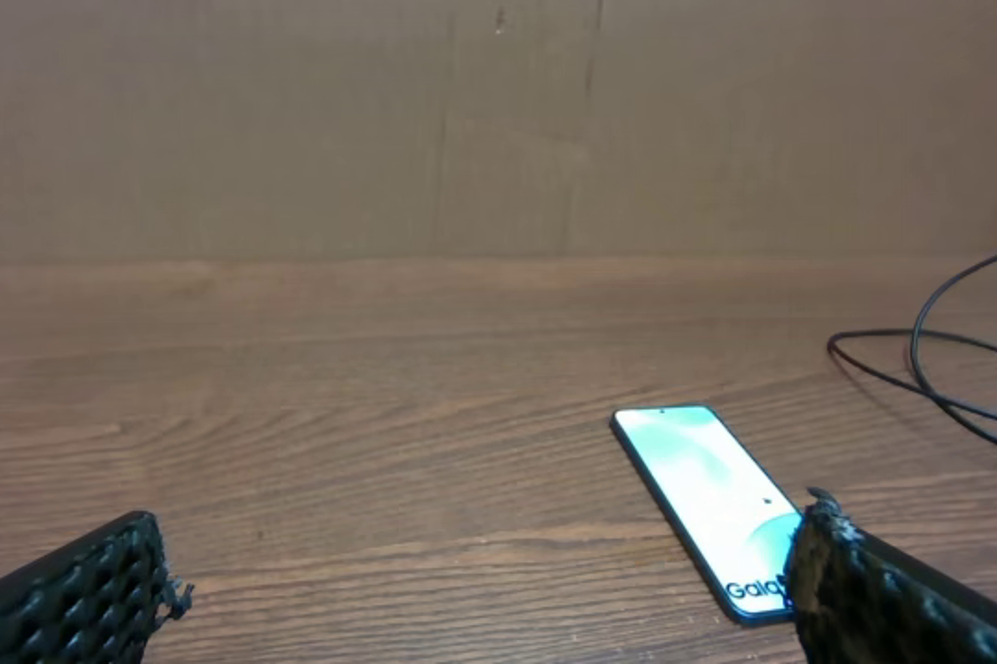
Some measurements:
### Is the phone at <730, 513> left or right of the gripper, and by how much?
15.1 cm to the right

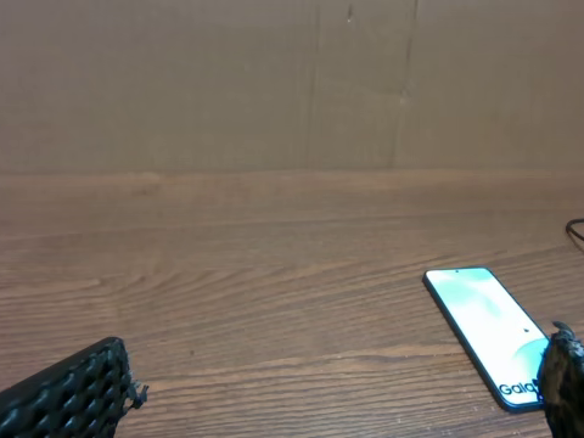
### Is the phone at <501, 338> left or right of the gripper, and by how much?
15.1 cm to the right

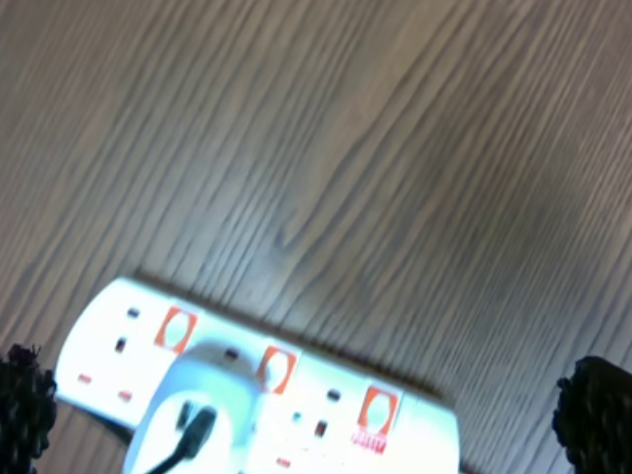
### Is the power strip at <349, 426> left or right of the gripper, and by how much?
1.4 cm to the right

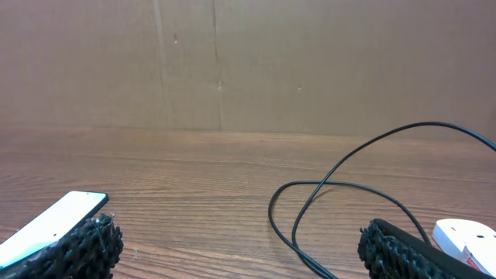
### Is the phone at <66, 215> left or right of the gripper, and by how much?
26.3 cm to the left

